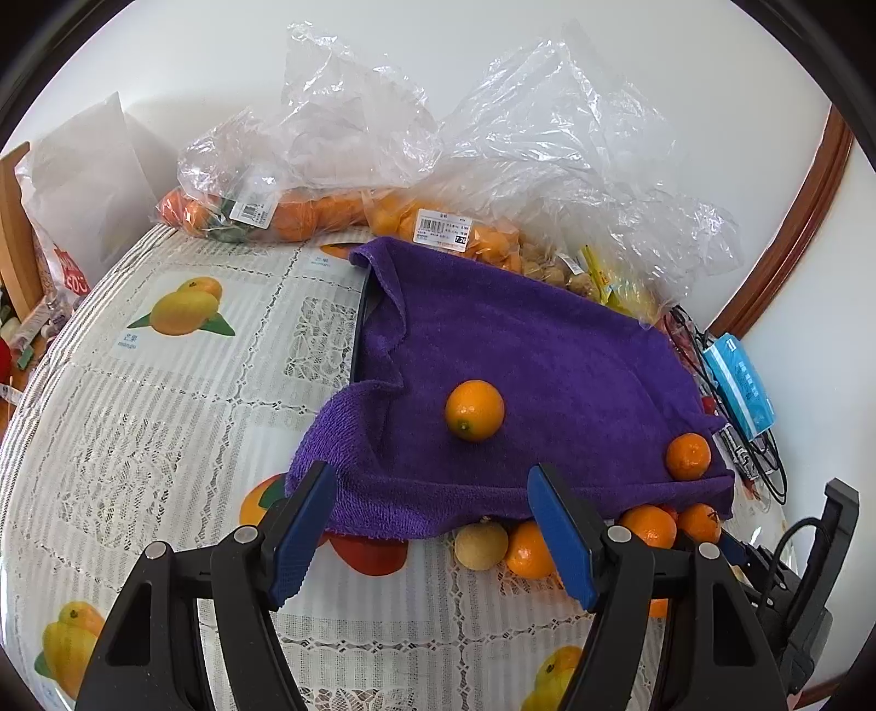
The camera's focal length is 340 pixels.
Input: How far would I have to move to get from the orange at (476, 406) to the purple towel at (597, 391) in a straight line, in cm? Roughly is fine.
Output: 15cm
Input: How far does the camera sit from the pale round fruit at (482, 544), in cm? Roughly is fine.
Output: 14cm
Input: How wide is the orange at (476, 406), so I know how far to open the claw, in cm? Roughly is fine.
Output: 3cm
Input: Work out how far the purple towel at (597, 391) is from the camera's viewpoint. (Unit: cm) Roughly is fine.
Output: 27cm
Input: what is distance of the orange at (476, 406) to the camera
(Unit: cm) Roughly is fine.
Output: 18cm
